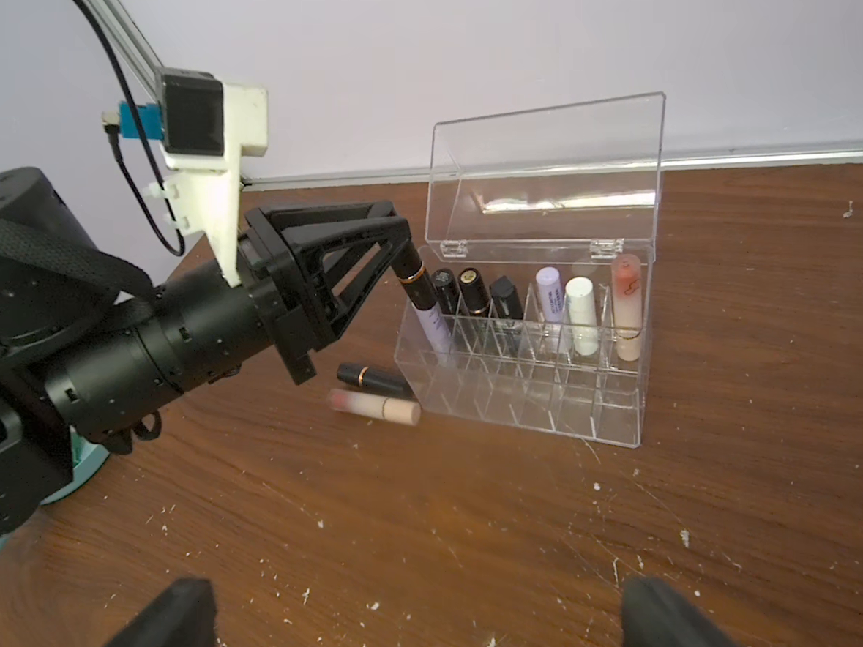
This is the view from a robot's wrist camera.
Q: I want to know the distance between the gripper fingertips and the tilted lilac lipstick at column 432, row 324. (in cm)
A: about 31.8 centimetres
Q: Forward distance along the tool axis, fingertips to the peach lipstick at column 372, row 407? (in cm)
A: about 30.7 centimetres
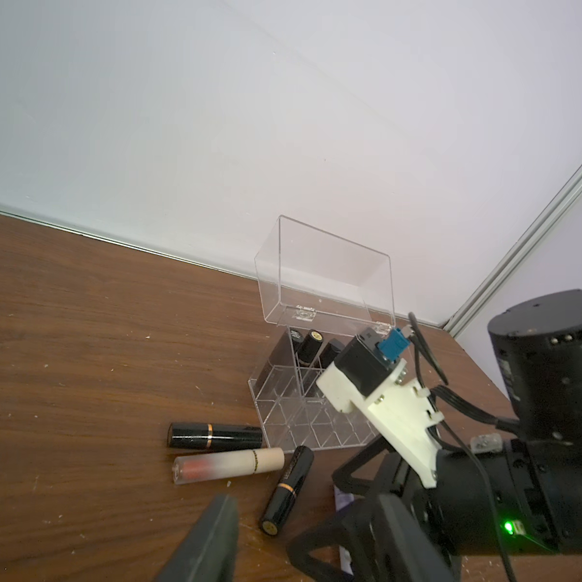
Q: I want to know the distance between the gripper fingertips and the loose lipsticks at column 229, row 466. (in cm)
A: about 19.4 centimetres
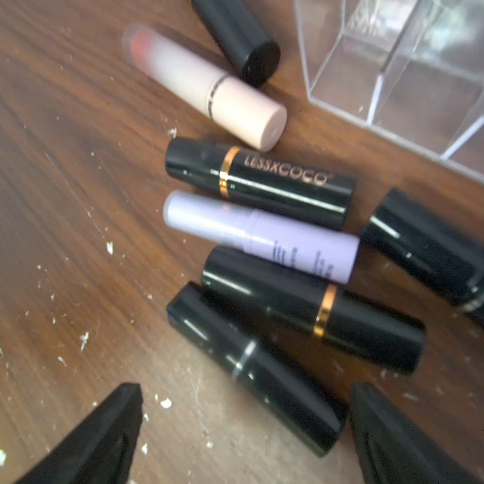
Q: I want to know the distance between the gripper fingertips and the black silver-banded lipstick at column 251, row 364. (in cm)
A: about 1.3 centimetres
